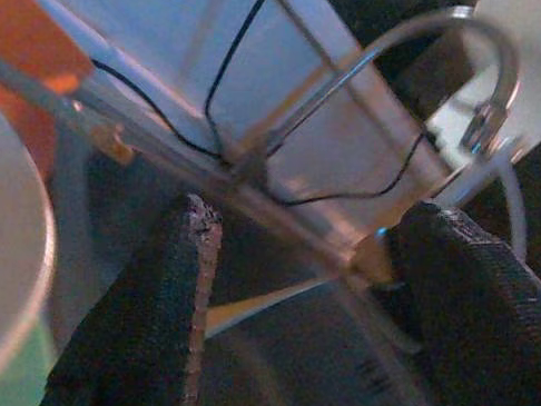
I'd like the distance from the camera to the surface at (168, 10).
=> 447 mm
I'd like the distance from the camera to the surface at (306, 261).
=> 635 mm
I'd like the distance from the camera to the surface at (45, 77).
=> 269 mm
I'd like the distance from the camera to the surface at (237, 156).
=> 593 mm
